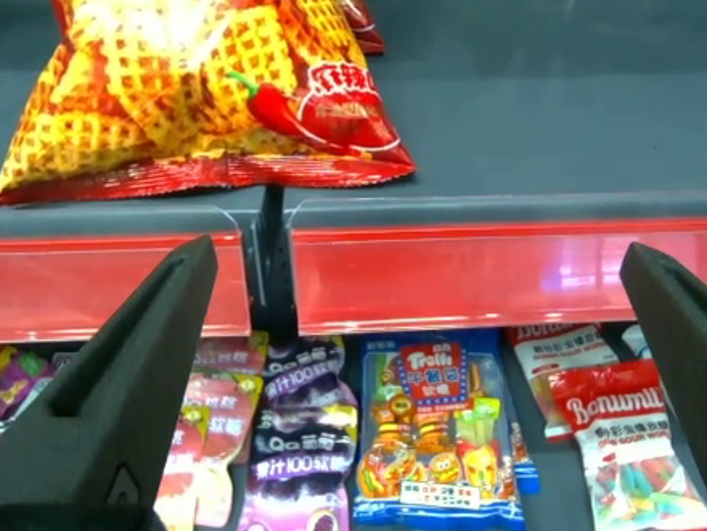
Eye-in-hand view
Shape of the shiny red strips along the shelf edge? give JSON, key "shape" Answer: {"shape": "rectangular"}
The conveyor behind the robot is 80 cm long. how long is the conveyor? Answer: The conveyor is 80 cm long.
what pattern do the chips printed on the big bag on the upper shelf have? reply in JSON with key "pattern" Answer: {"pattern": "waffle grid"}
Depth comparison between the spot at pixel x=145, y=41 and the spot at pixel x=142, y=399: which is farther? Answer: spot at pixel x=145, y=41
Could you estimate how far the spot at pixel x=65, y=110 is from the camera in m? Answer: 0.136
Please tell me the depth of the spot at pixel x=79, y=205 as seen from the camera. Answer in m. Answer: 0.146
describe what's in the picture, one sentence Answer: A gripper's dark fingers are in front of a store shelf with a chip bag on the upper level and packs of gummy candy below red shelf-edge strips.
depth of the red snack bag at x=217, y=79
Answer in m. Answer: 0.136
